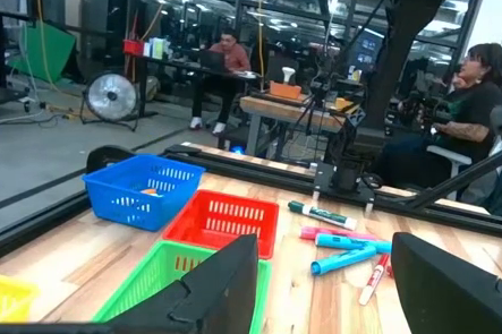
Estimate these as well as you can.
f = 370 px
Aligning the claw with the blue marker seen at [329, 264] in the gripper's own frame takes 1.3 inches to the right and 7.7 inches down.
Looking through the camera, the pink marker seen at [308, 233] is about 21.9 inches away.
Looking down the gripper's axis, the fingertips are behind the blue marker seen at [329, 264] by 12.3 inches.
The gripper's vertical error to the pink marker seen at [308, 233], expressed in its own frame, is 7.8 inches down.
